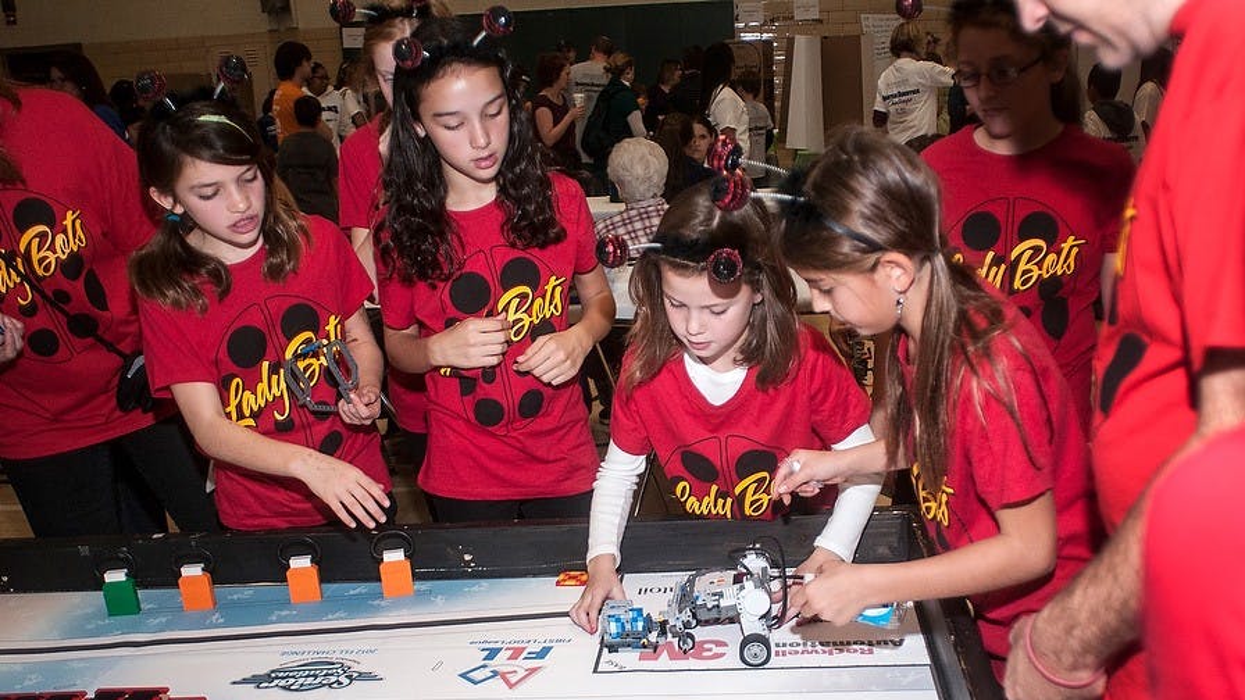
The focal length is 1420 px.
width of the white undershirt seen at (721,393) (meters): 0.37
the girl with headband seen at (720,388)_width (meters): 0.33
max dimension of the eyeglasses seen at (996,74) (meters): 0.13
larger camera distance the girl in red t-shirt seen at (941,413) or the white undershirt seen at (721,393): white undershirt
